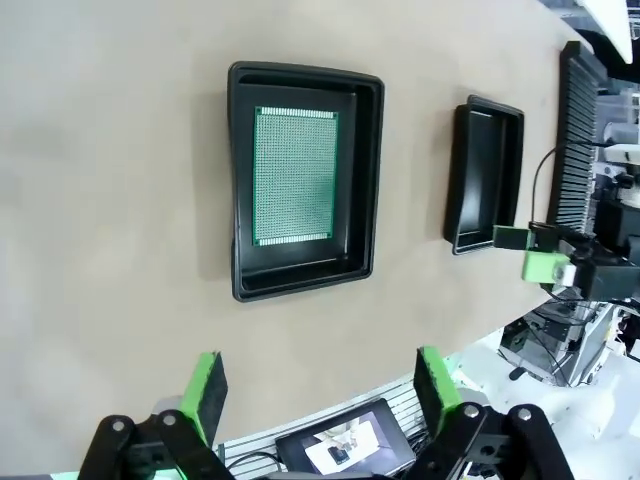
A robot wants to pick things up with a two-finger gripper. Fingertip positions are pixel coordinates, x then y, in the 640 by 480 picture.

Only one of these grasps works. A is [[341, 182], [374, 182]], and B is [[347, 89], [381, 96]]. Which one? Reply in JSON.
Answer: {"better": "A", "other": "finger_hits_object"}

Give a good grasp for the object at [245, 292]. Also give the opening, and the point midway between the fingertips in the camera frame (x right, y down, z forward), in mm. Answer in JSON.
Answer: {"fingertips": [[215, 180], [241, 177]], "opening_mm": 22, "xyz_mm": [-72, -52, 277]}

